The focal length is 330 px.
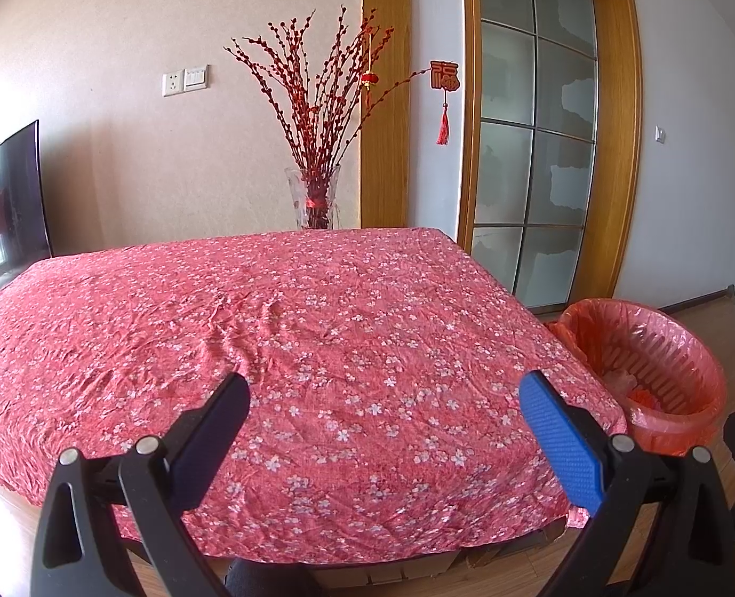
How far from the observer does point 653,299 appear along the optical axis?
5.237 ft

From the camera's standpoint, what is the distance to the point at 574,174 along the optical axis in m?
1.44

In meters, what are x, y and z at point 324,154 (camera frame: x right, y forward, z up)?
(-0.103, 0.699, 0.330)

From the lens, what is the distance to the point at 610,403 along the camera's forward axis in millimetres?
236

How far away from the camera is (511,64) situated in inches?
44.74

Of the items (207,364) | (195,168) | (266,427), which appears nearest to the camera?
(266,427)

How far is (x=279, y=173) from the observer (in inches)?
40.03

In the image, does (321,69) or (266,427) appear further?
(321,69)

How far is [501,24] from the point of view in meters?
1.03

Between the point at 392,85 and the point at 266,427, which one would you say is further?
the point at 392,85

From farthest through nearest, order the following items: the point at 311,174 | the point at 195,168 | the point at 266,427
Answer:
the point at 195,168
the point at 311,174
the point at 266,427

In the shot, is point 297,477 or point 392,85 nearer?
point 297,477

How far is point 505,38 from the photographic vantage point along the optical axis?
1.07m

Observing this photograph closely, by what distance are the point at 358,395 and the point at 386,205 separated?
0.91 metres

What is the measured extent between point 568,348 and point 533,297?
163.4cm

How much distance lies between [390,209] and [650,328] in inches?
34.84

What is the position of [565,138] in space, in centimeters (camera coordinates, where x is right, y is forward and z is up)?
(102.9, 134.0, 83.5)

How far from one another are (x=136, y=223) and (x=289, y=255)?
0.87 metres

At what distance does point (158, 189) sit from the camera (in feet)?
3.13

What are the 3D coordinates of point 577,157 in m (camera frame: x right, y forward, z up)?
(1.134, 1.393, 0.763)

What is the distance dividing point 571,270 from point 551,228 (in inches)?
14.02

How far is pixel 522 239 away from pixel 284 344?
1583 millimetres

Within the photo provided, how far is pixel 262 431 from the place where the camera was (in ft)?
0.77
